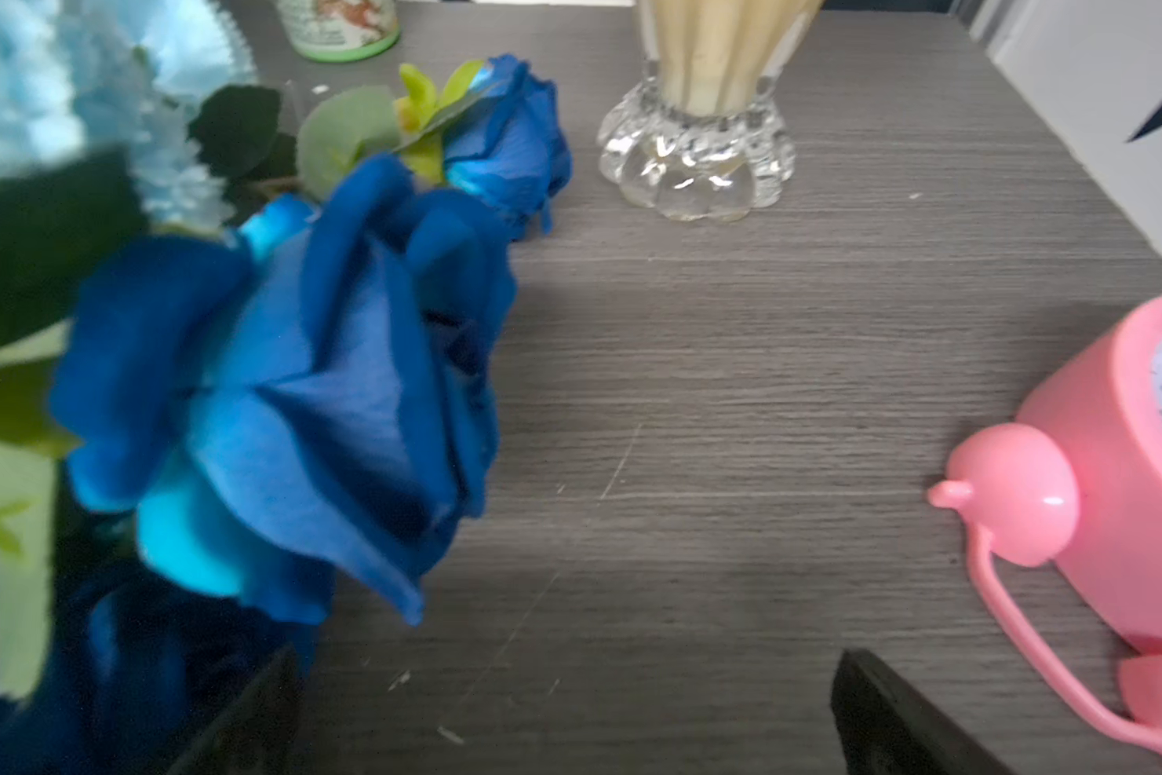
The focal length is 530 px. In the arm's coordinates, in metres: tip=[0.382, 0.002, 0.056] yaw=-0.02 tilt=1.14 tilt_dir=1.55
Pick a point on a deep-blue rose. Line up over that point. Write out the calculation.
Deep-blue rose: pixel (271, 395)
Where the gripper would land: (594, 713)
Offset right in the picture ~ -0.045 m
Offset up in the picture ~ 0.024 m
Picture right, in the arm's axes = (cos(yaw), sin(yaw)) = (cos(-0.02), sin(-0.02)) = (1.000, -0.020)
Picture up, in the arm's axes = (-sin(yaw), cos(yaw)) = (0.020, 1.000)
Move = offset right * picture right + offset up * picture up = -0.045 * (1.000, -0.020) + 0.024 * (0.020, 1.000) = (-0.045, 0.025) m
Target = tip + move = (0.382, 0.002) + (-0.045, 0.025) = (0.337, 0.027) m
Length of the move = sqrt((-0.045)**2 + 0.025**2) = 0.051 m
Lined up to begin with (within 0.02 m)? 0.051 >= 0.02, so no
